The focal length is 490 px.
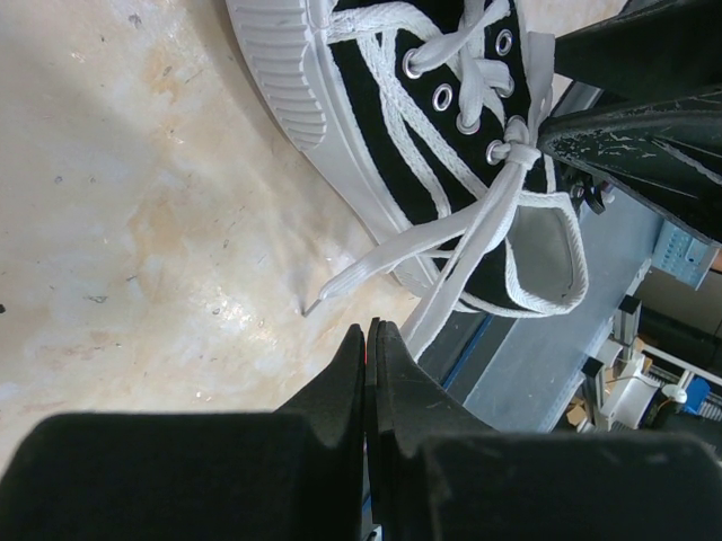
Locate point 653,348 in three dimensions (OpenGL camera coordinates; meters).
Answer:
(2.137, -0.572, -3.473)

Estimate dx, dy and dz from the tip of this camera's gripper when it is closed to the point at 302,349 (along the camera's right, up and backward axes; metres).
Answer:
(-0.033, -0.021, -0.097)

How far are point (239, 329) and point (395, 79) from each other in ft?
0.392

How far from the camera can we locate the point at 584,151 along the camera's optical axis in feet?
0.571

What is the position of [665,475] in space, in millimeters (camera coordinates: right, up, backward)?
(20, -13, -31)

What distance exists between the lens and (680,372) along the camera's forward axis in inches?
126.79

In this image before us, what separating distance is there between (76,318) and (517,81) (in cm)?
17.2

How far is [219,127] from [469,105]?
0.085 meters

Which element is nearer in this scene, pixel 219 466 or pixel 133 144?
pixel 219 466

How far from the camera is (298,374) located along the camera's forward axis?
0.827 ft

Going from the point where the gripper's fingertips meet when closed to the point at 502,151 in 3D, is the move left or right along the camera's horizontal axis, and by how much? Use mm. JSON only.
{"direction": "right", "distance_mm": 47}

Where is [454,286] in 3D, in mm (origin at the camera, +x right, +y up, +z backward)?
(30, -5, -155)

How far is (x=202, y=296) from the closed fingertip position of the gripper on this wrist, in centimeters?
7.6

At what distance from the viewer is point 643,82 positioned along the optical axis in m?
0.183

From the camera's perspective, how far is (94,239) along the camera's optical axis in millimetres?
149

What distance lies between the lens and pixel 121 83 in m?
0.138

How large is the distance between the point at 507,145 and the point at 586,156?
1.18 inches

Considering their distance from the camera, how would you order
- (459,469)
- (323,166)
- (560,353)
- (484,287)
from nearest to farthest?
(459,469) < (323,166) < (484,287) < (560,353)

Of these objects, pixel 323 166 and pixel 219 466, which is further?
pixel 323 166

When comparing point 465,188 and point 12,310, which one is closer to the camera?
point 12,310

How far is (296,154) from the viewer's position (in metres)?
0.192

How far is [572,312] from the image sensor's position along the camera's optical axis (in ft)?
1.929

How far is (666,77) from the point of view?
17.9 cm

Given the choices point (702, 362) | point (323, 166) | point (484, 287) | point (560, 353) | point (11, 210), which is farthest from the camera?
point (702, 362)

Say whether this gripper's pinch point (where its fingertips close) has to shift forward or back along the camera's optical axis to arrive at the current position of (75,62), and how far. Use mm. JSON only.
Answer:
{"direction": "back", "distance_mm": 21}

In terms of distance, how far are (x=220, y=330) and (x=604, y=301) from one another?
637 mm

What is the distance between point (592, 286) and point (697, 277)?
304 mm
